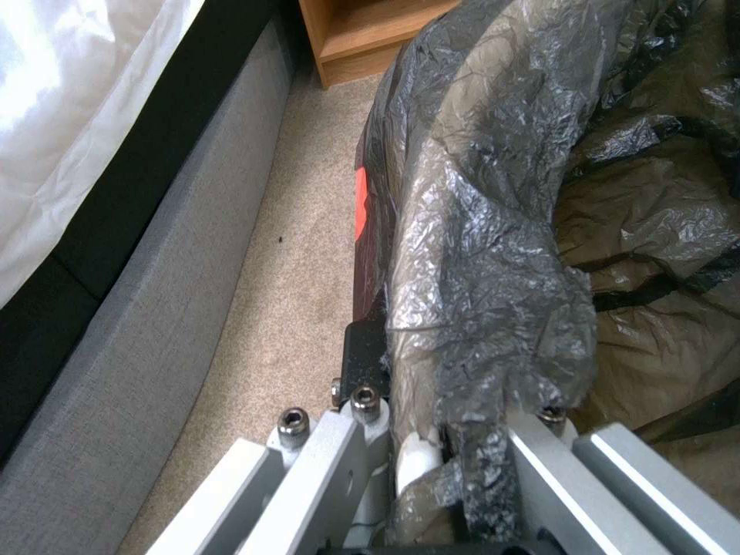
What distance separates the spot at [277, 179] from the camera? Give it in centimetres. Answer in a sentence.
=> The spot at [277, 179] sits about 78.6 cm away.
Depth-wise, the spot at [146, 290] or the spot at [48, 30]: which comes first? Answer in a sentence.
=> The closer one is the spot at [48, 30].
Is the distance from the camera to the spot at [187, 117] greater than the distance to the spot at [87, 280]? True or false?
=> True
